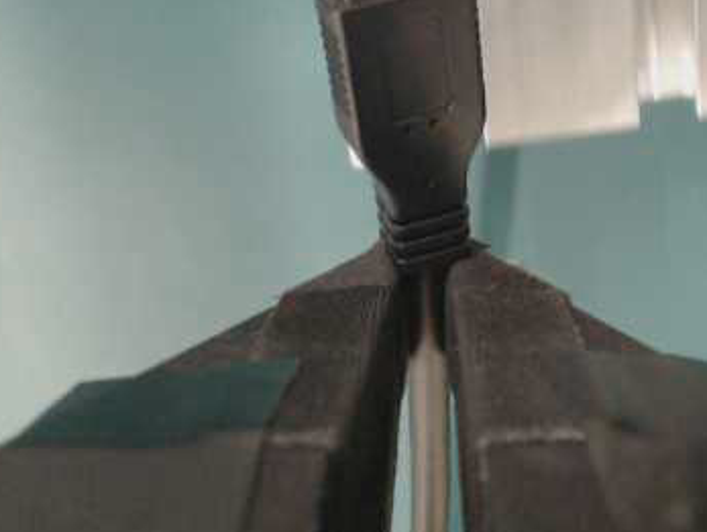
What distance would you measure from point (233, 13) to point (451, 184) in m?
0.063

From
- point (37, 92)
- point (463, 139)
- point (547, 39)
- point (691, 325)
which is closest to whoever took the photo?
point (463, 139)

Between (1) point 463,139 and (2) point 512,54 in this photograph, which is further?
(2) point 512,54

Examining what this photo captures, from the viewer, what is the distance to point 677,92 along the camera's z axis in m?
0.189

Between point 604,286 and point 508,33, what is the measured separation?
6.1cm

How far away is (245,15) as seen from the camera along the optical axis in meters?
0.199

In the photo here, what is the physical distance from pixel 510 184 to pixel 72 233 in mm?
70

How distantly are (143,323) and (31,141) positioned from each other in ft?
0.116

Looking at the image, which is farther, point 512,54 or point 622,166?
point 622,166

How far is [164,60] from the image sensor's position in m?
0.202

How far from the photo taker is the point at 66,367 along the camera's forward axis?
0.742ft

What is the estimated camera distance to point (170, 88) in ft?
0.671

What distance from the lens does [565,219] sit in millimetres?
218

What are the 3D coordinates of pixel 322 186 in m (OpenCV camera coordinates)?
(-0.005, -0.013, 0.212)

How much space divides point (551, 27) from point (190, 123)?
6.0cm

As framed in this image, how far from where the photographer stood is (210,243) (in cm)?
21.6

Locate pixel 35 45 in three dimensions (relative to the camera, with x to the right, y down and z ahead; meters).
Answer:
(-0.047, -0.033, 0.201)

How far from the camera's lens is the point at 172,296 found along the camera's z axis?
0.723 feet

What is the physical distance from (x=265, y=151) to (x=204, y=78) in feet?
0.049

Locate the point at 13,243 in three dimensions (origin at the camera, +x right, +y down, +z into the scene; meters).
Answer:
(-0.054, -0.004, 0.215)

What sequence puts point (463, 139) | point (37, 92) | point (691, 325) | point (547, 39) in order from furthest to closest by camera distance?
point (691, 325) > point (37, 92) > point (547, 39) > point (463, 139)

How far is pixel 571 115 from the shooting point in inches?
7.38
